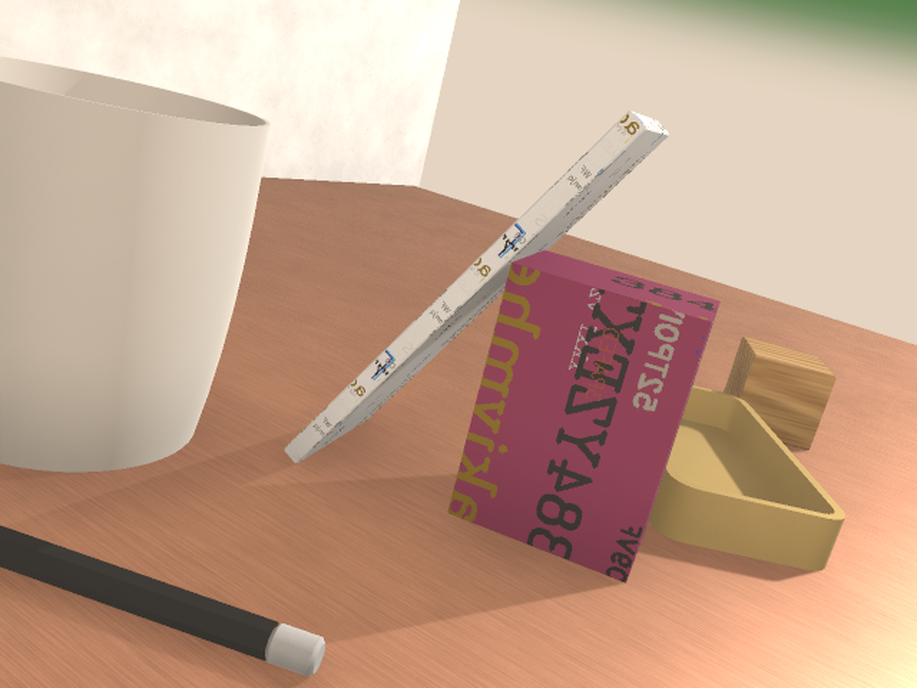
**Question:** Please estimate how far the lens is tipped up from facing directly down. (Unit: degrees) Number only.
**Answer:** 74

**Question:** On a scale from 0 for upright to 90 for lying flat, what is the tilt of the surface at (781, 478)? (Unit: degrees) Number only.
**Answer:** 0

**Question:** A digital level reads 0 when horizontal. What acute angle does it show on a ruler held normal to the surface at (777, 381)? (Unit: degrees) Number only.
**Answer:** 0

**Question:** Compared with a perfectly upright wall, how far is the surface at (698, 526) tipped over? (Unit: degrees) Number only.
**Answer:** 0

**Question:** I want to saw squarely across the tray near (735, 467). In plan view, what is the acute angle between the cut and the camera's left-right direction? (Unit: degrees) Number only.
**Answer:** 3

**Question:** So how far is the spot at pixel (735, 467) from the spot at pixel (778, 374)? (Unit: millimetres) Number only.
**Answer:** 76

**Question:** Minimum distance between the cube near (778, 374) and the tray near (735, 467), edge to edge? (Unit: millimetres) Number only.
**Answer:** 13

